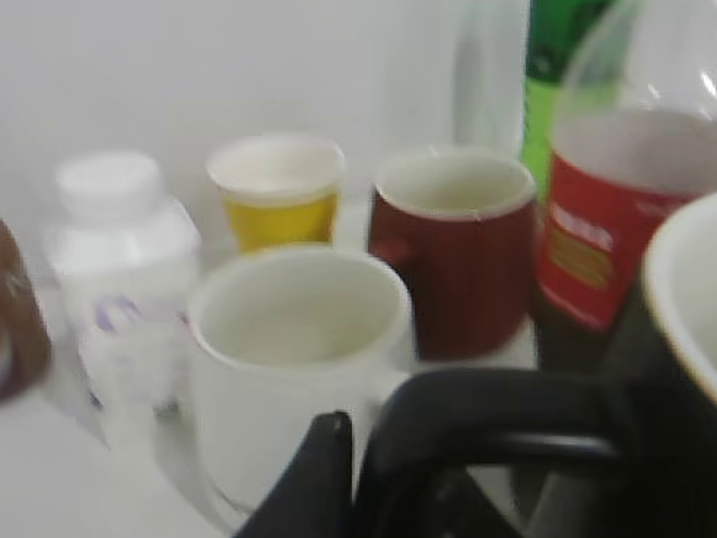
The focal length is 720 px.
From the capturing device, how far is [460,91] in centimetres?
52.6

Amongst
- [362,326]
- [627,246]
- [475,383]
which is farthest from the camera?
[362,326]

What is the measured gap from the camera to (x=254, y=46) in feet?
1.425

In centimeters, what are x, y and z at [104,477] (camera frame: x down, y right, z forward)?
(8.7, -10.7, 30.3)

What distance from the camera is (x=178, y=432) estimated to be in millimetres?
323

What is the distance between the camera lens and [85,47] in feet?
1.271

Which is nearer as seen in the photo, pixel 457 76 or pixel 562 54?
pixel 562 54

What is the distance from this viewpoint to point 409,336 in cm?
25.3

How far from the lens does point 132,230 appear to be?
0.919ft

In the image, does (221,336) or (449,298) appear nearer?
(221,336)

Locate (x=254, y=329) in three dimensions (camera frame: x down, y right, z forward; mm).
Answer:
(24, -41, 286)

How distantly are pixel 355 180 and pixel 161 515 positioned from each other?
0.293 meters

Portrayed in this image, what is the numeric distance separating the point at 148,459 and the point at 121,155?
0.130 m

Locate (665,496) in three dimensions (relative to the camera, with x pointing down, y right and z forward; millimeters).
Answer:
(25, 34, 80)

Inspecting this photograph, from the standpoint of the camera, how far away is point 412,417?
90mm

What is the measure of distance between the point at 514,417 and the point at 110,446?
27.1cm

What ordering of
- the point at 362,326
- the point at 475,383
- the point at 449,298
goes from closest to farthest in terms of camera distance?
the point at 475,383 → the point at 362,326 → the point at 449,298

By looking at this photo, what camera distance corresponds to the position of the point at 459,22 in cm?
49.7

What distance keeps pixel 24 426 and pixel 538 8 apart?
0.359 m

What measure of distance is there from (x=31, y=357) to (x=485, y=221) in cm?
22.4

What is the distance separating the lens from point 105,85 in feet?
1.317
